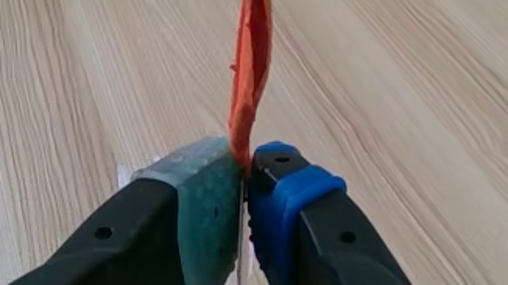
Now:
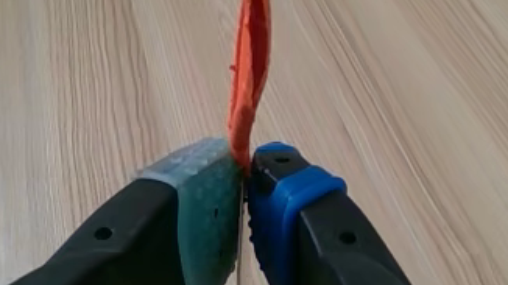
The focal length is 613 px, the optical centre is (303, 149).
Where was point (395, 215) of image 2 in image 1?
[286, 104]
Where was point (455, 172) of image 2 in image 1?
[339, 65]
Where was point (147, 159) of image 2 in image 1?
[66, 83]
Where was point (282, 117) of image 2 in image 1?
[186, 38]
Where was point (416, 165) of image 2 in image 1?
[305, 64]
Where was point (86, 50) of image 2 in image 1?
[5, 2]
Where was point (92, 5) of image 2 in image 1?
out of view
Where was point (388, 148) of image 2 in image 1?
[280, 53]
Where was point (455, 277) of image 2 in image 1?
[339, 146]
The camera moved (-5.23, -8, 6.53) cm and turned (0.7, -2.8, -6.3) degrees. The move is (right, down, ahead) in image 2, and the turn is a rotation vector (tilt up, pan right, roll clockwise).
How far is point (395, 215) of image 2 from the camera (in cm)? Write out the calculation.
Match in image 1: (286, 104)
Lens distortion: small
With the camera's turn undone = (286, 104) rotated by (-0.7, 2.8, 6.3) degrees = (321, 112)
Shift in y = 112 − 215 = -103 px
Pixels from centre = 112 − 149 = -37 px
Depth = (focal length × move down − pixels from centre × move ahead) / shift = (613 × (-8) − (-37) × 6.53) / (-103) = (-4904 − (-241.61)) / (-103) = -4662.39 / (-103) = 45.3 cm
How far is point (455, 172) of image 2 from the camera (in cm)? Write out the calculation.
Match in image 1: (339, 65)
Lens distortion: small
With the camera's turn undone = (339, 65) rotated by (-0.7, 2.8, 6.3) degrees = (378, 78)
Shift in y = 78 − 172 = -94 px
Pixels from centre = 78 − 149 = -71 px
Depth = (focal length × move down − pixels from centre × move ahead) / shift = (613 × (-8) − (-71) × 6.53) / (-94) = (-4904 − (-463.63)) / (-94) = -4440.37 / (-94) = 47.2 cm
